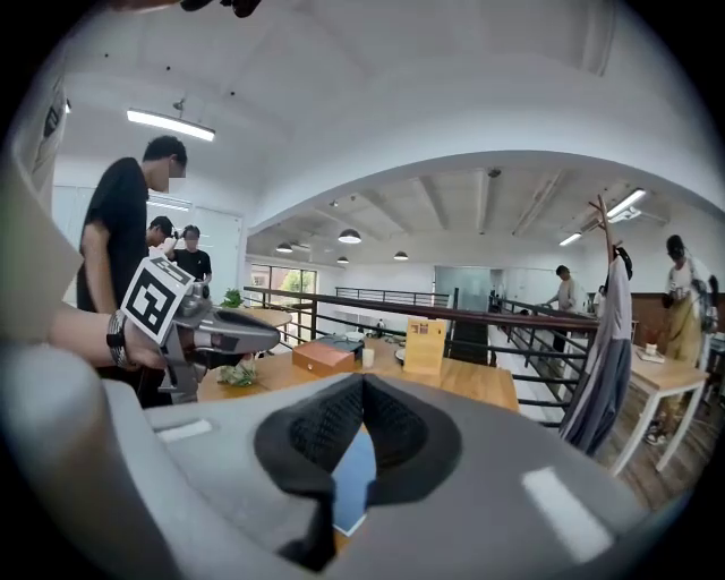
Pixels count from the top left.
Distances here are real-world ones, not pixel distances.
So how far is the spot at (374, 389) from the spot at (393, 366)?
Answer: approx. 0.74 m
Tell me the distance from the camera to the spot at (402, 279).
Answer: approx. 6.67 m
Tell me the distance from the viewpoint to the spot at (266, 364).
Answer: approx. 0.66 m
